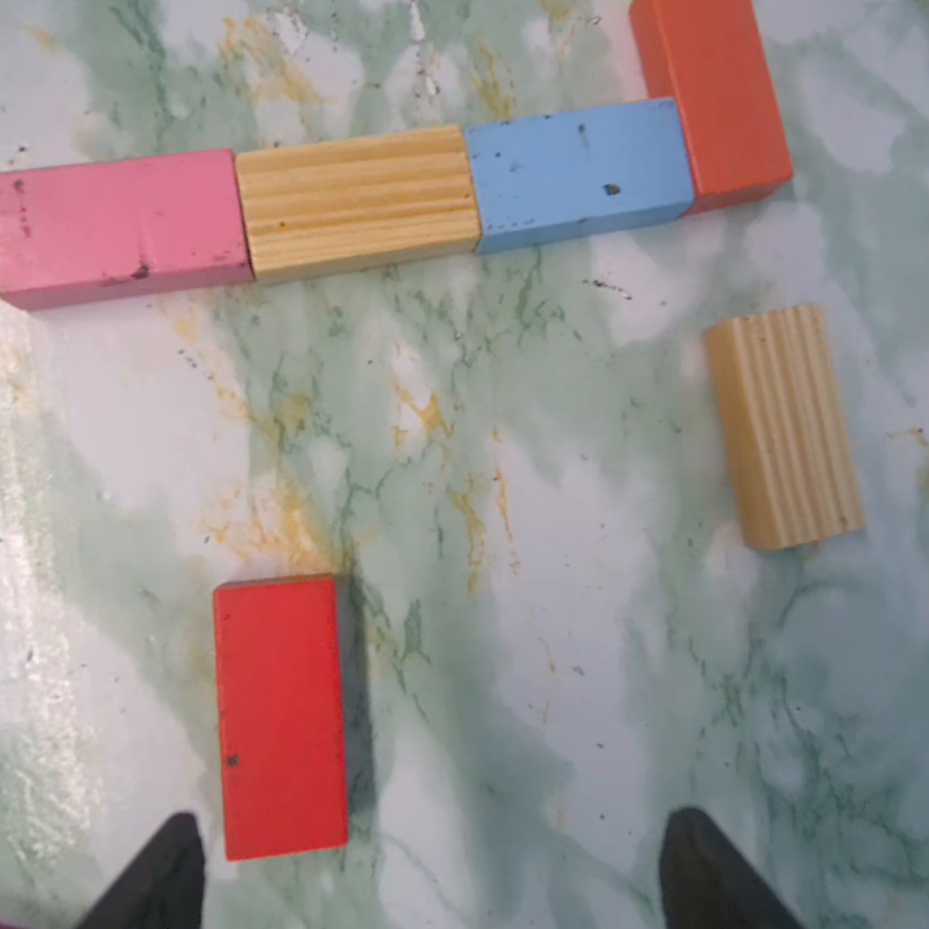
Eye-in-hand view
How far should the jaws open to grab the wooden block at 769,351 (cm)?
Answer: 3.3 cm
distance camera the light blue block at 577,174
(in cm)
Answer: 19.5 cm
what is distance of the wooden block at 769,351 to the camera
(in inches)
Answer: 7.9 in
